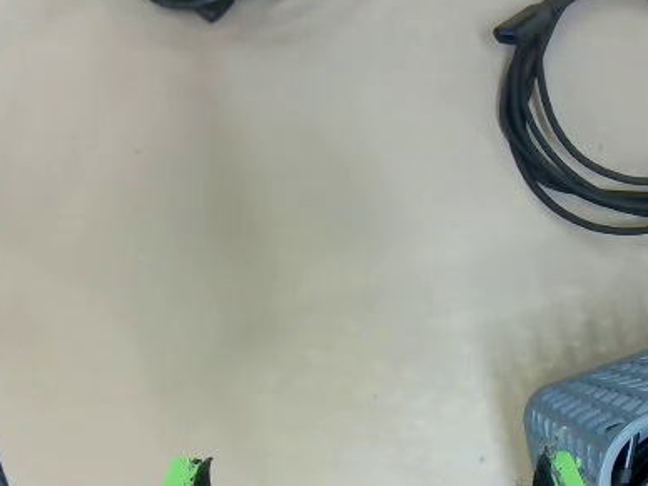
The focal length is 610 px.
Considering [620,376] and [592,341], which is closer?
[620,376]

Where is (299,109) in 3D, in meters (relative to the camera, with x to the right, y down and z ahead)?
(-0.014, -0.073, 0.323)

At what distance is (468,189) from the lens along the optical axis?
0.319 meters

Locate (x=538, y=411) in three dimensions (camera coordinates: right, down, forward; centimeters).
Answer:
(10.9, 8.5, 28.6)

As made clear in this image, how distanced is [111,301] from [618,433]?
26.0 cm

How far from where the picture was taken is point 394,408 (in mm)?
312

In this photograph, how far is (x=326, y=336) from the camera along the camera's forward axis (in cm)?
31.5

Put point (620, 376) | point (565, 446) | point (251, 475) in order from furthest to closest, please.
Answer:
point (251, 475) > point (620, 376) > point (565, 446)

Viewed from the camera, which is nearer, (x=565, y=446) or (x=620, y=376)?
(x=565, y=446)

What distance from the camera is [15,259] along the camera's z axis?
1.056 ft

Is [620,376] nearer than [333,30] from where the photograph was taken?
Yes

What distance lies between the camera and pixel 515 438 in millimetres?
310

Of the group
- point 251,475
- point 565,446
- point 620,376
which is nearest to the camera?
point 565,446

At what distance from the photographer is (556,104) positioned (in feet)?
1.052

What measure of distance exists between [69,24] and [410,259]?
0.247 meters

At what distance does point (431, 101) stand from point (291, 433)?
196 millimetres

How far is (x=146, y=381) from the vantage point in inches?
12.44

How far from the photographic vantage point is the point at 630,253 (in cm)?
31.5

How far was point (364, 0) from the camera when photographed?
0.327m

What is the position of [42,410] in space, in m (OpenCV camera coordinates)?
(-0.165, 0.093, 0.316)

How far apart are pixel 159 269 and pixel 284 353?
8.1 centimetres

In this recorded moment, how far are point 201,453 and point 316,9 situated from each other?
0.255 m

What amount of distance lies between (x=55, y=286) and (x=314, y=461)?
17.5 centimetres
